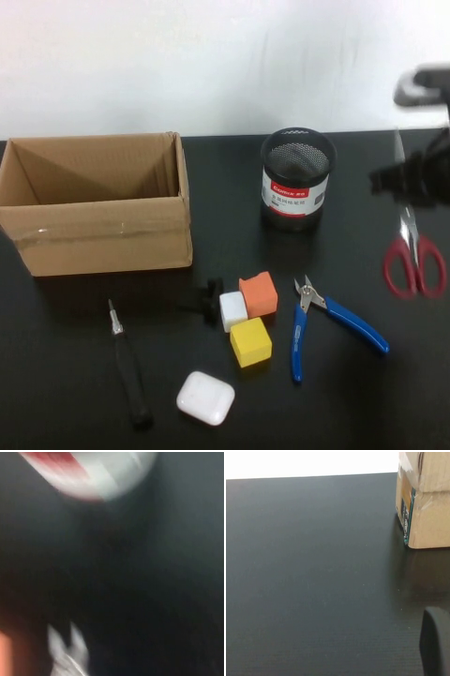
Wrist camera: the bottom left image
(1) If I'm looking through this camera, how far away is the surface at (218, 577)?
A) 13.2 inches
B) 26.5 inches
Solution: A)
(2) How far is the surface at (60, 549) to the surface at (177, 585)?
A) 7.2 inches
B) 4.1 inches
Solution: B)
(3) How far does the camera sit from the surface at (184, 638)?
A) 12.5 inches
B) 7.7 inches
Solution: A)
(4) Between the surface at (114, 611) and the surface at (218, 577), how far is it?
A) 2.1 inches
B) 3.5 inches
C) 1.3 inches
D) 0.8 inches
Solution: B)
(5) Depth of the surface at (60, 549) from the viewer?
A) 9.5 inches
B) 14.0 inches
C) 20.7 inches
D) 6.5 inches
Solution: B)
(6) Would you say the surface at (175, 653) lies more than 30 inches from where the camera is?
A) Yes
B) No
Solution: B)
